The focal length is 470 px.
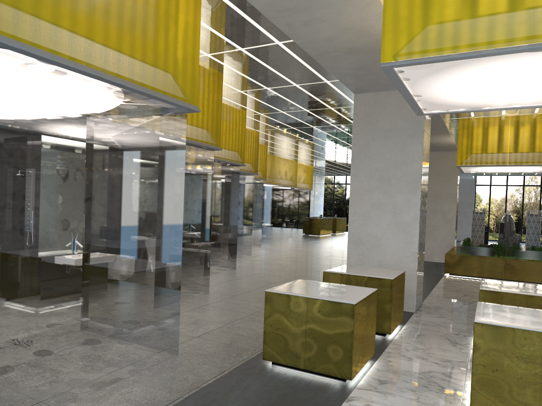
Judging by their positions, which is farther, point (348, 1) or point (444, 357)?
point (444, 357)

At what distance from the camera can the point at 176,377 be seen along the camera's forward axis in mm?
6373

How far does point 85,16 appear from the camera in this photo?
5.07 meters

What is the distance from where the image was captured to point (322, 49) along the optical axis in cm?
931

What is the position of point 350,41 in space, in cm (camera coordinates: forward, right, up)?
(893, 134, 283)

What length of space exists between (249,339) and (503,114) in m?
14.5

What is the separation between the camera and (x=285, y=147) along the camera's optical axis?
95.6 feet

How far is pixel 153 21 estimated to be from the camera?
6290 millimetres

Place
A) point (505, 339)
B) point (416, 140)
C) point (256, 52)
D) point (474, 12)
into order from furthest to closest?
1. point (416, 140)
2. point (256, 52)
3. point (505, 339)
4. point (474, 12)

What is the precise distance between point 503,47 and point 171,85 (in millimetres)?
3906

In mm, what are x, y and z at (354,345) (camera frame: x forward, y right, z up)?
(6871, 1093, -1954)

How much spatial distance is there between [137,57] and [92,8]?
3.04 feet

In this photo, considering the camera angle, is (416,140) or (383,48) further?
(416,140)

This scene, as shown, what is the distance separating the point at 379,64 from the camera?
10.4m

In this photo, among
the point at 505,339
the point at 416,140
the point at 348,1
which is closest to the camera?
the point at 505,339

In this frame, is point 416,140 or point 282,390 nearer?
point 282,390

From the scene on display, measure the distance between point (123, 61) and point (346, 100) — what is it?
452 inches

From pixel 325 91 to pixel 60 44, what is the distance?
11086mm

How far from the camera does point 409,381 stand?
24.0ft

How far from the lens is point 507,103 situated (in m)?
8.44

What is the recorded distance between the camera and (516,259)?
19.3 metres

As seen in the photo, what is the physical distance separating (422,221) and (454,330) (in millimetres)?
2997

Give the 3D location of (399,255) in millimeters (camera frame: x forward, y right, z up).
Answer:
(12559, 3003, -1286)
